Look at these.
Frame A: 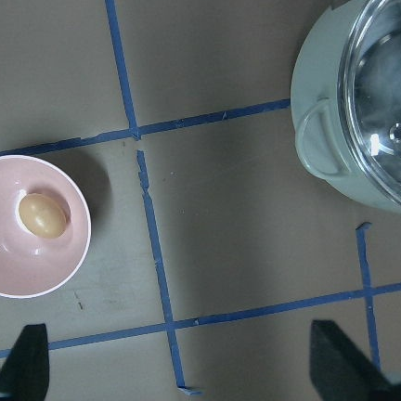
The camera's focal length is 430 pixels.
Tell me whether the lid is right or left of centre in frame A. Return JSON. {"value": "right"}
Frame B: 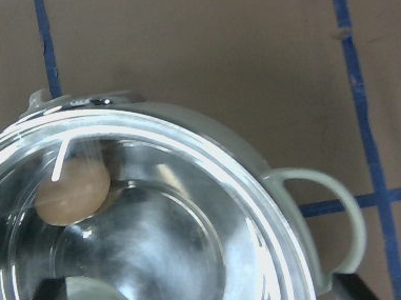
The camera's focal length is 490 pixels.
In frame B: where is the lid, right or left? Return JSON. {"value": "left"}
